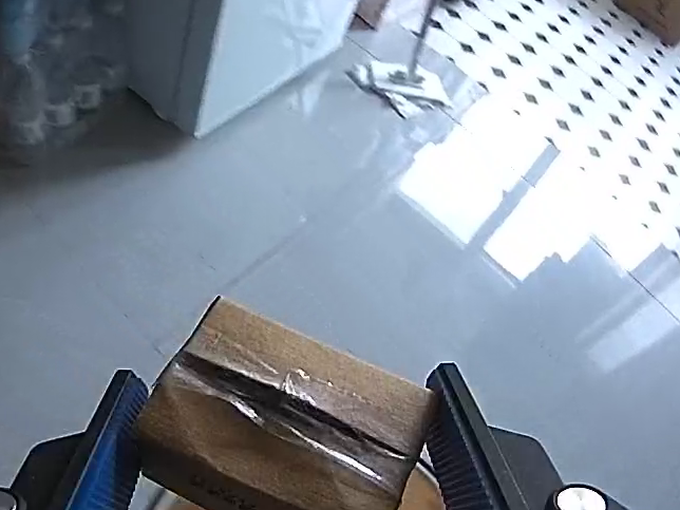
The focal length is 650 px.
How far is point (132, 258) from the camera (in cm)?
95.7
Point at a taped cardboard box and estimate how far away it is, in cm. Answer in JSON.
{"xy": [283, 451], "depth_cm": 10.0}
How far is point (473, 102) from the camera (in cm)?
139.3
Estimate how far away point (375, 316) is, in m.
1.011
